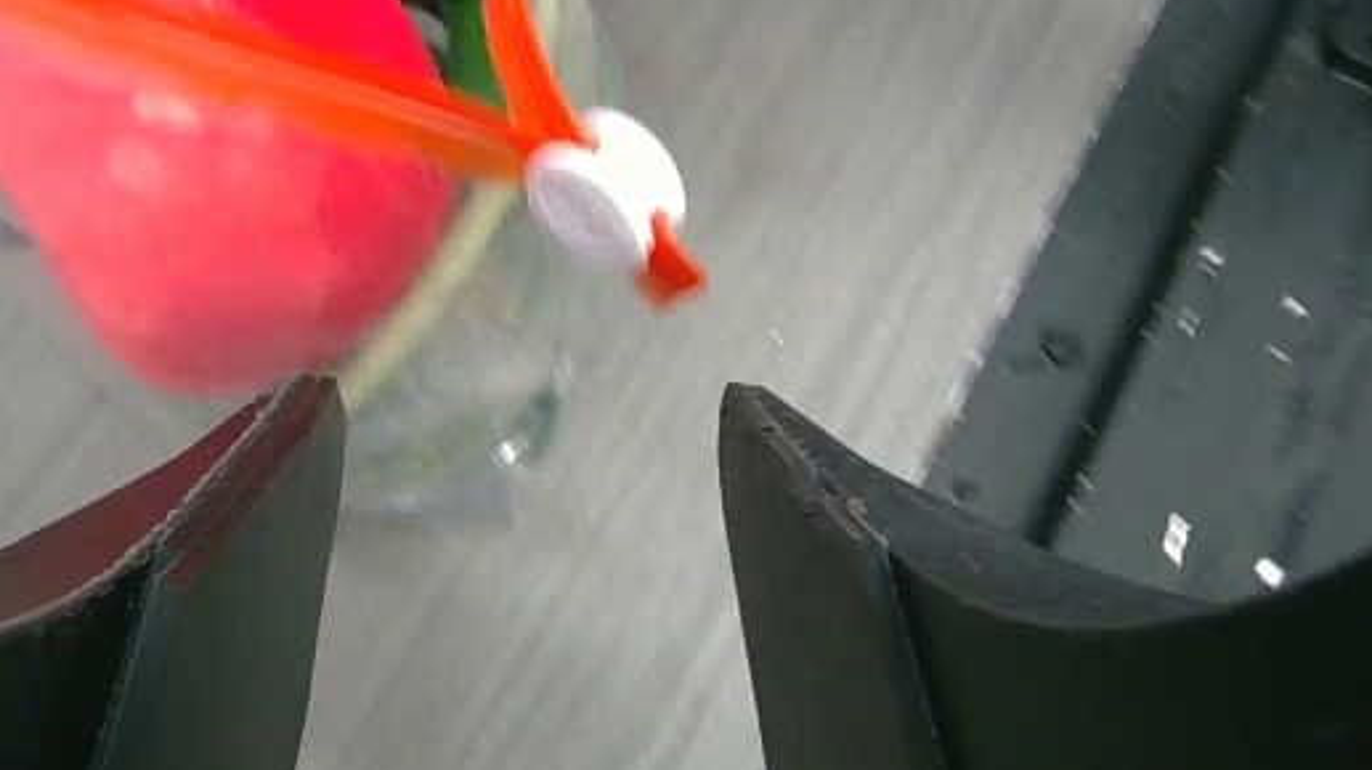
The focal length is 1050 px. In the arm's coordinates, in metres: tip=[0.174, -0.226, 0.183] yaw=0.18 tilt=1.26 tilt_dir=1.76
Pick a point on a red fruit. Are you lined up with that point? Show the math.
Red fruit: pixel (226, 248)
Going straight down, the gripper lands at: (549, 561)
Offset right in the image ≈ -0.044 m
Offset up in the image ≈ 0.024 m
Image right, in the arm's axes = (cos(yaw), sin(yaw)) = (cos(0.18), sin(0.18)) = (0.984, 0.179)
Image up, in the arm's axes = (-sin(yaw), cos(yaw)) = (-0.179, 0.984)
Move = offset right × image right + offset up × image up = -0.044 × (0.984, 0.179) + 0.024 × (-0.179, 0.984) = (-0.048, 0.016) m
New position = tip + move = (0.174, -0.226) + (-0.048, 0.016) = (0.126, -0.210) m
Distance to move = √((-0.048)² + 0.016²) = 0.051 m
Lined up (within 0.02 m)? 0.051 ≥ 0.02, so no
